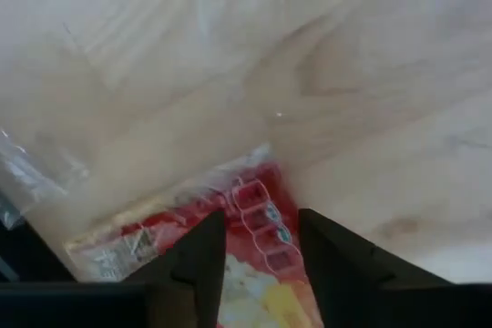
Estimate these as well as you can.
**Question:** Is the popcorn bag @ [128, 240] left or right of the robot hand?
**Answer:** Compared with the jaws, the popcorn bag @ [128, 240] is off to the left.

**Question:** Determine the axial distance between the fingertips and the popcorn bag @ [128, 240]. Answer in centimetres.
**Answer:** The remaining forward travel before the fingers are even with the popcorn bag @ [128, 240] is 3.4 cm.

